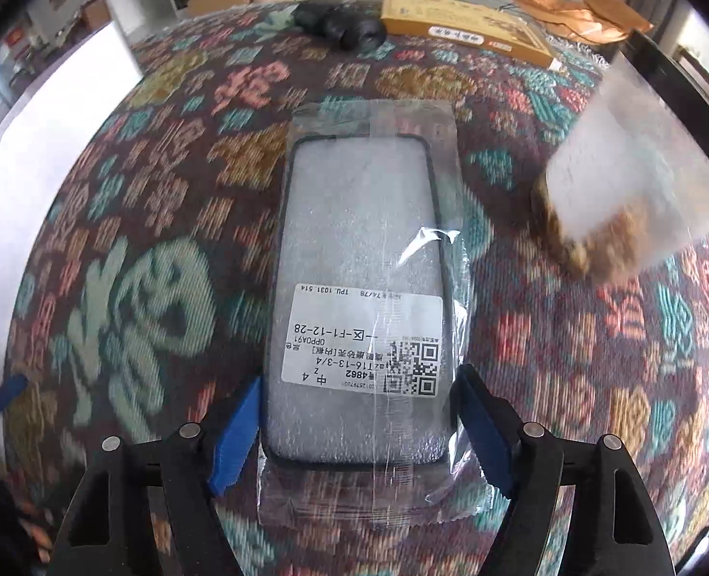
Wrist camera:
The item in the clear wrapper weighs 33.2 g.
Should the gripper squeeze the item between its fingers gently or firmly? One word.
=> Gently
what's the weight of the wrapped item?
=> The wrapped item weighs 33.2 g.
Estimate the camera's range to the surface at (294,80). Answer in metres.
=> It's about 0.186 meters away.
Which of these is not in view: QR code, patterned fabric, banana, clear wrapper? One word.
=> Banana
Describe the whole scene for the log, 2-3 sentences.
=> A gripper with black fingers and blue pads is positioned around a flat, dark-edged item in a clear wrapper with a white QR-code label. It lies on a dark multicolored patterned fabric. A translucent container with brown contents is on the right, with a yellow box and a dark object near the top.
